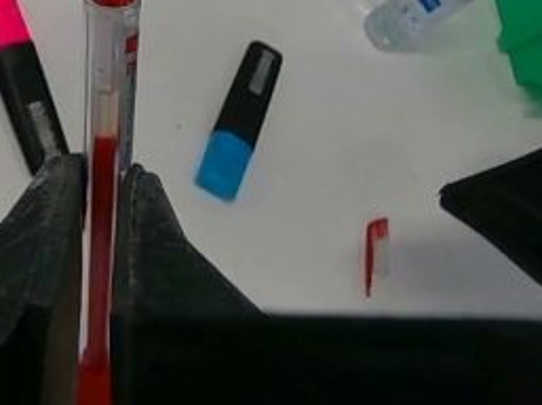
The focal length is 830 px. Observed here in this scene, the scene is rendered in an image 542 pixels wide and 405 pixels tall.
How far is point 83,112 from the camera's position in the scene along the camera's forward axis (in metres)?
0.45

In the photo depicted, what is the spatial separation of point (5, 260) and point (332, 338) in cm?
6.8

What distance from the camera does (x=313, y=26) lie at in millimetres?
551

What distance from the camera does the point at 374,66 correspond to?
569 millimetres

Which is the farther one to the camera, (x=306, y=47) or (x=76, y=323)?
(x=306, y=47)

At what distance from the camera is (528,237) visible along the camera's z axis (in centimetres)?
38.2

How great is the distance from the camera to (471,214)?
40.4 centimetres

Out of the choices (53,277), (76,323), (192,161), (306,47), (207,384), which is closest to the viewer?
(207,384)

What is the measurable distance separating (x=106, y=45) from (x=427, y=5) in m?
0.43

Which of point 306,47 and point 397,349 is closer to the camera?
point 397,349

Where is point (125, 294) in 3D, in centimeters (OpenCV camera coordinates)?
(-1.5, 1.0, 8.8)

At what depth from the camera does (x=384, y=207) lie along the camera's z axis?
1.775 ft

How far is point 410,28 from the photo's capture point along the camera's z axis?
54.8cm

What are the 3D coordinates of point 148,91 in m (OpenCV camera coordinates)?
(-0.071, -0.064, 0.476)

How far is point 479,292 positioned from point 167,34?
10.09 inches

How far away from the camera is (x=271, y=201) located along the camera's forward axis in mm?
499

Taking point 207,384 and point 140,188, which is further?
point 140,188

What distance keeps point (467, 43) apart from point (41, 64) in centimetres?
32.8

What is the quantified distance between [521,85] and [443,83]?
7.3cm

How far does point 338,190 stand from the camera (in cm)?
52.6

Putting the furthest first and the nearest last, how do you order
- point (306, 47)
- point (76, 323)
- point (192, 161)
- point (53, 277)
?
point (306, 47), point (192, 161), point (76, 323), point (53, 277)

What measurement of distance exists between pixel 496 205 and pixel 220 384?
1.227 feet

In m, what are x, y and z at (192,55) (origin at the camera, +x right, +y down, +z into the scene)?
(-0.047, -0.089, 0.497)
